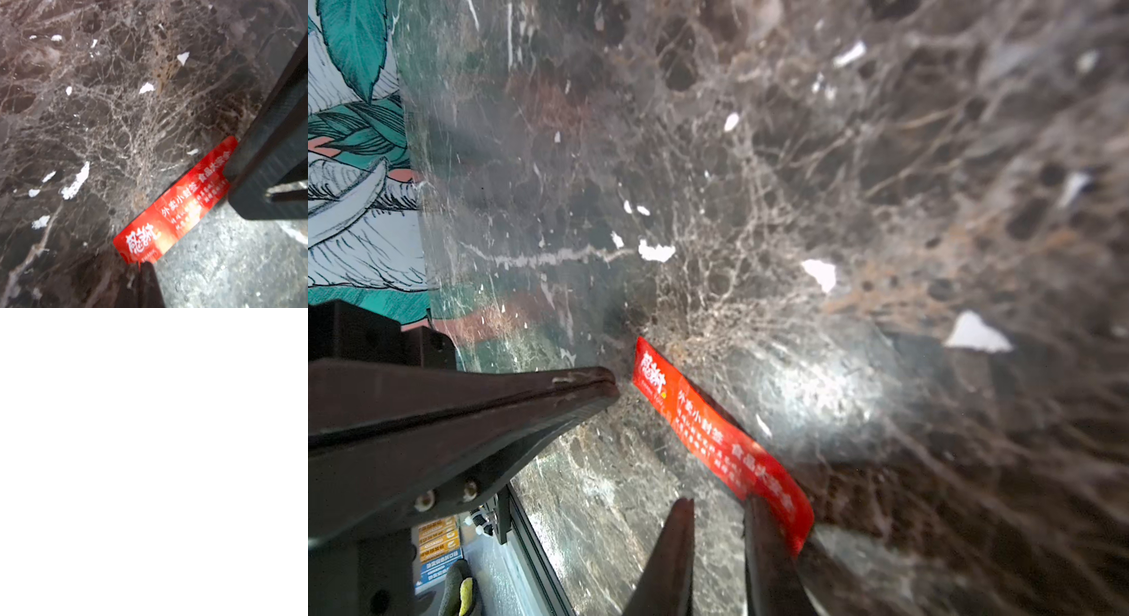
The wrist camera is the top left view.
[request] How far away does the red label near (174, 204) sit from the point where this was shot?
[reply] around 0.11 m
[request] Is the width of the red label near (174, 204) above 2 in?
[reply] no
